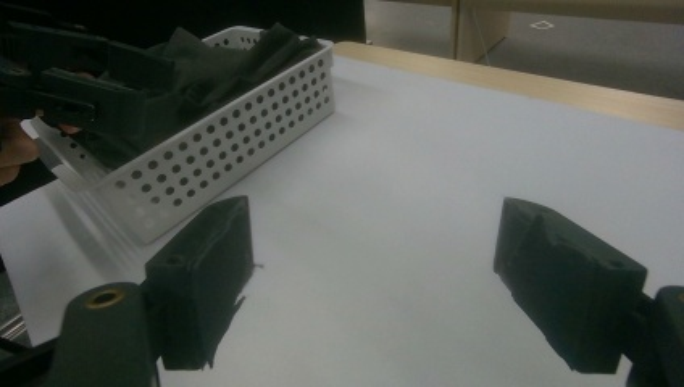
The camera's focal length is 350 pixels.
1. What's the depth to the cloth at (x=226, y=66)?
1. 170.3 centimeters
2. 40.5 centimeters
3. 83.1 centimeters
2
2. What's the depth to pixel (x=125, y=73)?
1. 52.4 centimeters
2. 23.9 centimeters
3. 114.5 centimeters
2
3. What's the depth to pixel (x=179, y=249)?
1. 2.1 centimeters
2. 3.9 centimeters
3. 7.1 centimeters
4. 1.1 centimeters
3
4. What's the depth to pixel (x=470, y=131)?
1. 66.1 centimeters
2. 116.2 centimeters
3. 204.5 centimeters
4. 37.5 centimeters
4
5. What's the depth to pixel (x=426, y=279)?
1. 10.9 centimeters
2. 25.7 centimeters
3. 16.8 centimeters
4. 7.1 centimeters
2
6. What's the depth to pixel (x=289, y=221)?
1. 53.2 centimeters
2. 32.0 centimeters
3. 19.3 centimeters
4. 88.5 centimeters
2
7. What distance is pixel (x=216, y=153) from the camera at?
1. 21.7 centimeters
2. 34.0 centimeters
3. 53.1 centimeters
2
